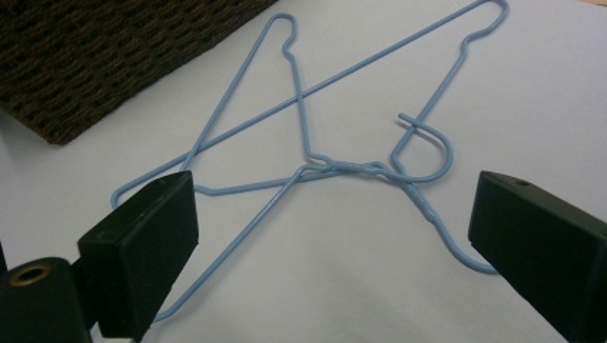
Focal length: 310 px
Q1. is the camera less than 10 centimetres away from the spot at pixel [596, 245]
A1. Yes

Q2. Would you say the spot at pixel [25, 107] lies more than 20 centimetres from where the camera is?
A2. Yes

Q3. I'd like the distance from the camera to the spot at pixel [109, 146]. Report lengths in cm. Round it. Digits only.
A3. 29

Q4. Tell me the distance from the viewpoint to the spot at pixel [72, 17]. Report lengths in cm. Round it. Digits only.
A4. 26

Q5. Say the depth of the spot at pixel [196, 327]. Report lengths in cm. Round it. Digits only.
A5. 19

